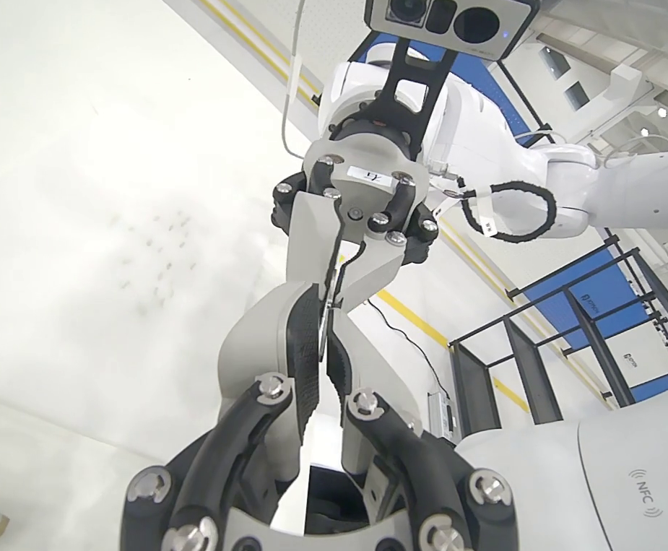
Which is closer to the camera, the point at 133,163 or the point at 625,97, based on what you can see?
the point at 133,163

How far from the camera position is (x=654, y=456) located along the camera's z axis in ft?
0.879

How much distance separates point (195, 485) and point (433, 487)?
0.156 ft

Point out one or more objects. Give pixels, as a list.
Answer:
- key (331,310)

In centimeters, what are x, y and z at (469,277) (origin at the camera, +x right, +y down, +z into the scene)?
(133.8, 2.4, 345.2)

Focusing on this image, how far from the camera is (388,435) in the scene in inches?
3.01

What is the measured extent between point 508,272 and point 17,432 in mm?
4194

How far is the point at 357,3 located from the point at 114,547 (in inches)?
117.25

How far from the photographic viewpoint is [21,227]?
22.1 centimetres

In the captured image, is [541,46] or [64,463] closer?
[64,463]

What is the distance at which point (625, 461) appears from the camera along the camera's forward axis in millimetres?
281

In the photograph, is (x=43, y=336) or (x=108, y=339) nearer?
(x=43, y=336)

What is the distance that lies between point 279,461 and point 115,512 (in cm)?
16.5

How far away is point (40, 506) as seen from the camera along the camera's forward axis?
5.97 inches

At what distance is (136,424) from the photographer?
0.679 ft

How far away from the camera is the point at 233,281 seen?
33.9 cm

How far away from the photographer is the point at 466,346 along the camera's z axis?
2541mm

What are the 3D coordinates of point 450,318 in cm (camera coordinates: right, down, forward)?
(91.9, 34.0, 271.5)
